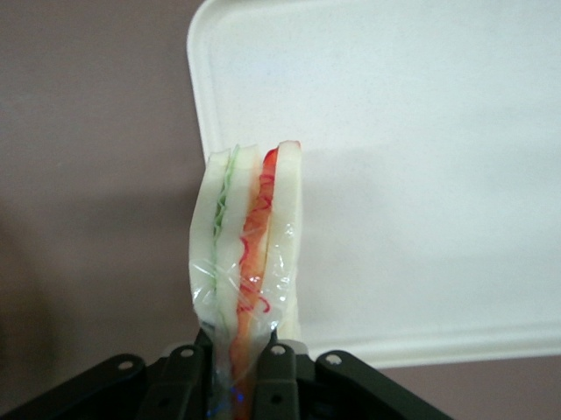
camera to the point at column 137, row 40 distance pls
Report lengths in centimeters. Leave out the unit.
22.9
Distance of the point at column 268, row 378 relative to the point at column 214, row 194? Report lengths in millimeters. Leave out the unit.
80
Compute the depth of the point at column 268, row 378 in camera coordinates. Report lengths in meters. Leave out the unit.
0.097
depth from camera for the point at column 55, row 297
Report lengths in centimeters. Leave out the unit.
27.6
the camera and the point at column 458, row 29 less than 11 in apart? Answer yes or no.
Yes
